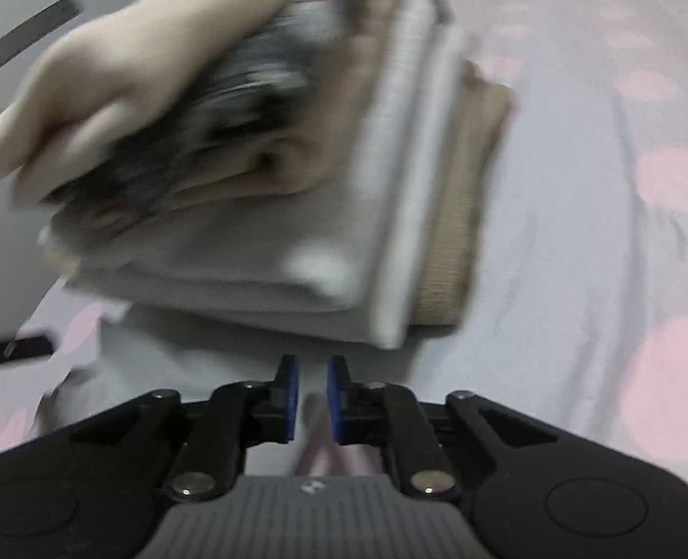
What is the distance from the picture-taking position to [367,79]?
18.0 cm

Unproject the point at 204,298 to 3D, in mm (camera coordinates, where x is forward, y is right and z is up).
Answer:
(194, -70, -9)

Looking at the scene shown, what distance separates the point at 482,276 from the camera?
0.681 feet

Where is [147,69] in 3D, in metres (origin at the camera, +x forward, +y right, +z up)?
(0.096, -0.056, 0.061)

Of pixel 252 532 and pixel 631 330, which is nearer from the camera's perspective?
pixel 252 532

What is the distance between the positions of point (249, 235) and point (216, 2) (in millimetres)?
91

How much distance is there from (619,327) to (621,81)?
0.882 feet

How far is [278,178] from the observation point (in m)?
0.14

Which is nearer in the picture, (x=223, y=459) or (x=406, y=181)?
(x=223, y=459)

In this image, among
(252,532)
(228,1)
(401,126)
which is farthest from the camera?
(401,126)

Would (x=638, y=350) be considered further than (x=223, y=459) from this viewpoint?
Yes

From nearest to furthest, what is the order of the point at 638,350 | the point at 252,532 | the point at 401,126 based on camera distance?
the point at 252,532 → the point at 638,350 → the point at 401,126

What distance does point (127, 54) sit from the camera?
9.2 cm

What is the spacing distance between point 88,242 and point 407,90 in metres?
0.21

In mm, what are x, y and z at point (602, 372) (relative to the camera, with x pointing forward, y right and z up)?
(147, 113, -40)

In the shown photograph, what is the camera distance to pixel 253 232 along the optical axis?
0.15 m

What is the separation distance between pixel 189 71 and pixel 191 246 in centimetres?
8.3

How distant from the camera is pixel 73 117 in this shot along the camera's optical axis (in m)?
0.11

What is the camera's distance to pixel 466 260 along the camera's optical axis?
0.683ft

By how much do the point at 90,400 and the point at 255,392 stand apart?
24.3cm

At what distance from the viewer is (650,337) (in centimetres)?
14.4

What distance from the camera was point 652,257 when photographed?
0.17 m

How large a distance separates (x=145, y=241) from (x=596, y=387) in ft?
0.72
